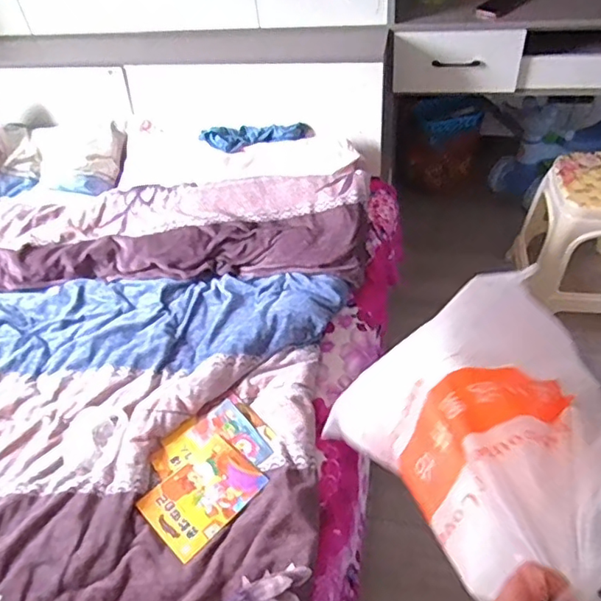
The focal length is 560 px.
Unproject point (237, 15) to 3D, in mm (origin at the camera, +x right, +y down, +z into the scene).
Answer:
(-182, -824, 1606)

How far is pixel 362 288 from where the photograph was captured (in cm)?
133.1

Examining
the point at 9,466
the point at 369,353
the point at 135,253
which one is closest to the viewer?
the point at 9,466

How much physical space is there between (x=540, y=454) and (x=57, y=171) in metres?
1.541

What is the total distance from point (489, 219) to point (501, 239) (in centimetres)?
10.8

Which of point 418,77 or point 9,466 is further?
point 418,77

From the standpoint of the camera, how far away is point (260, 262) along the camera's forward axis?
4.397 feet

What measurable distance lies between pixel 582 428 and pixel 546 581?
178 millimetres

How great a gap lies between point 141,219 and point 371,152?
0.671 m

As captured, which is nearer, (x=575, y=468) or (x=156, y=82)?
(x=575, y=468)

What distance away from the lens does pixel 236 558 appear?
88.8 cm

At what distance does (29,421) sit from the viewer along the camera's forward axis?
1118mm

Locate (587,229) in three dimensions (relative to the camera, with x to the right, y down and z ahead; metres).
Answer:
(0.770, -0.191, 1.494)

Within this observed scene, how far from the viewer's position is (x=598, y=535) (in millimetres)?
357

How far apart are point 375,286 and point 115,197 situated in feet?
2.320

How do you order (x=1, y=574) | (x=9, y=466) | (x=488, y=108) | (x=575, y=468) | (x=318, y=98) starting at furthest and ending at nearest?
(x=488, y=108)
(x=318, y=98)
(x=9, y=466)
(x=1, y=574)
(x=575, y=468)

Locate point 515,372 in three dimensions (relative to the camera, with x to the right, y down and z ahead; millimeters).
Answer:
(201, 67, 519)

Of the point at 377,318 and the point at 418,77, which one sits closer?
the point at 377,318

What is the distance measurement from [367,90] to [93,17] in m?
0.899

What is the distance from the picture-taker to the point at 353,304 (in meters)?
1.297

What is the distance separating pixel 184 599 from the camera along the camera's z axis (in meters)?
0.854

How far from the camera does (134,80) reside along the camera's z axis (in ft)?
5.360

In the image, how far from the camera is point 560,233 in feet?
5.031
